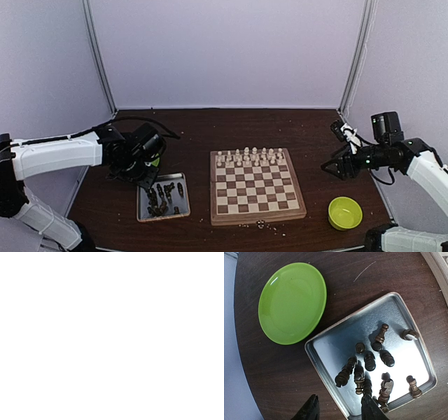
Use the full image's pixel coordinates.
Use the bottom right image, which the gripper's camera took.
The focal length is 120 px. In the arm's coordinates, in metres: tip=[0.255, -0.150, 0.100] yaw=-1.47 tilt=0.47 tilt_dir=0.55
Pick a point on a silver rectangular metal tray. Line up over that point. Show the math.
Silver rectangular metal tray: pixel (329, 346)
Where the gripper would land: (348, 382)
Error right in the picture ≈ -0.037 m
Error up in the picture ≈ 0.040 m
Picture right, in the arm's axes = (cos(yaw), sin(yaw)) = (cos(-1.47), sin(-1.47)) = (0.101, -0.995)
Picture up, in the arm's axes = (-sin(yaw), cos(yaw)) = (0.995, 0.101)
Move = error right × picture right + error up × picture up = -0.037 × (0.101, -0.995) + 0.040 × (0.995, 0.101) = (0.036, 0.041) m
Target = tip + move = (0.255, -0.150) + (0.036, 0.041) = (0.291, -0.109) m
Distance to move = √(0.036² + 0.041²) = 0.055 m
Lined up to begin with (within 0.02 m)? 0.055 ≥ 0.02, so no
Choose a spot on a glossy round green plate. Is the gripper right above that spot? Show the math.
Glossy round green plate: pixel (292, 303)
Where the gripper would land: (348, 382)
Error right in the picture ≈ -0.108 m
Error up in the picture ≈ 0.118 m
Picture right, in the arm's axes = (cos(yaw), sin(yaw)) = (cos(-1.47), sin(-1.47)) = (0.101, -0.995)
Picture up, in the arm's axes = (-sin(yaw), cos(yaw)) = (0.995, 0.101)
Move = error right × picture right + error up × picture up = -0.108 × (0.101, -0.995) + 0.118 × (0.995, 0.101) = (0.107, 0.119) m
Target = tip + move = (0.255, -0.150) + (0.107, 0.119) = (0.362, -0.031) m
Distance to move = √(0.107² + 0.119²) = 0.160 m
Lined up (within 0.02 m)? 0.160 ≥ 0.02, so no
